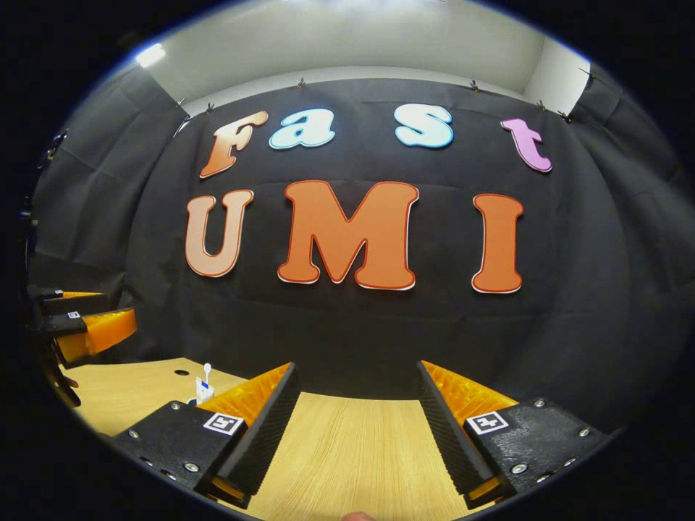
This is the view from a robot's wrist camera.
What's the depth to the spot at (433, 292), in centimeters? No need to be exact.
50 centimeters
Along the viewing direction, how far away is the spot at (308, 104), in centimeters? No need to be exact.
60 centimeters
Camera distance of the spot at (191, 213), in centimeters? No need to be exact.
63 centimeters
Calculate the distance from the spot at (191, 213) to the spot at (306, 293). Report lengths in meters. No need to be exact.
0.51 meters
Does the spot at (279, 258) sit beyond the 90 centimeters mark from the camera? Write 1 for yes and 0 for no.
0
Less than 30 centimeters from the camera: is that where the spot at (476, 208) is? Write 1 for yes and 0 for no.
0
